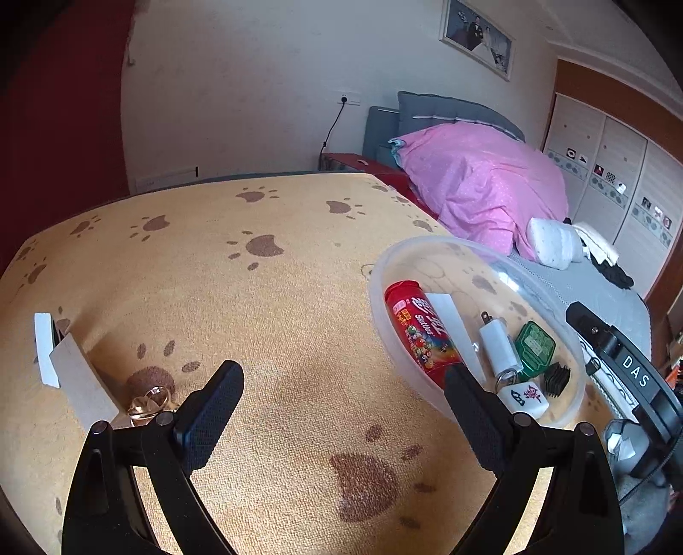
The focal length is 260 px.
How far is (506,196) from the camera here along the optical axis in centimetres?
92.3

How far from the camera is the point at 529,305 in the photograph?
0.260 m

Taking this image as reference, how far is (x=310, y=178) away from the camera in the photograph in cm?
43.9

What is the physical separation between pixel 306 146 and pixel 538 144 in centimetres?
318.0

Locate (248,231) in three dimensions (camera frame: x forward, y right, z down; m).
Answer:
(0.281, -0.107, -0.067)

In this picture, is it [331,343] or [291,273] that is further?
[291,273]

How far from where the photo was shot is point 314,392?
15.8 centimetres

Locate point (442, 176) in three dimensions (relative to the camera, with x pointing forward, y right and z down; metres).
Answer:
(1.167, 0.506, -0.572)

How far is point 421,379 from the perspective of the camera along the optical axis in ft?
0.451

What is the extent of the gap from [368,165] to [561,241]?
3.755 feet

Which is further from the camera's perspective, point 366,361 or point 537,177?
point 537,177

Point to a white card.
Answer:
(452,325)

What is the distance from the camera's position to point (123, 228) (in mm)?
256

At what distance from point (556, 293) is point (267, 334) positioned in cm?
121.1

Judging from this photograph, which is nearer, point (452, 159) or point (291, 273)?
point (291, 273)

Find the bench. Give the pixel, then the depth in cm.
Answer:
(265, 299), 21.0 cm

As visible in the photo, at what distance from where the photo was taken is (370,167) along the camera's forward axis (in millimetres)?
1339

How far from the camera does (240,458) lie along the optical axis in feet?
0.385

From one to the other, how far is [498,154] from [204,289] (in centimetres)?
143.5
